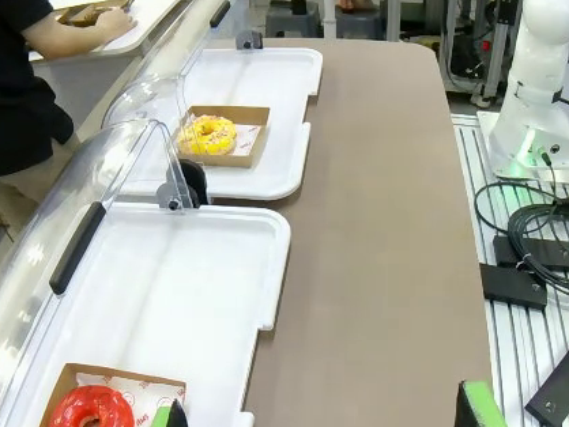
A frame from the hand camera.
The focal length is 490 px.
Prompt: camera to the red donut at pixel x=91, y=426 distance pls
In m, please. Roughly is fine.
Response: 0.43 meters

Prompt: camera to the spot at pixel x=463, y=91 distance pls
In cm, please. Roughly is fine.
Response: 257 centimeters

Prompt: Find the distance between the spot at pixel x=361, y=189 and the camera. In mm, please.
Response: 697 millimeters

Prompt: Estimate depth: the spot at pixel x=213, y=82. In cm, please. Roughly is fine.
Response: 93 centimeters

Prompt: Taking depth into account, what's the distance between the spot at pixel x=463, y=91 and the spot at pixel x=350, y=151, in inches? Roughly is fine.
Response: 82 inches

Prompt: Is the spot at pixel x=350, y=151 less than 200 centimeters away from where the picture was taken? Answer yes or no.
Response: yes

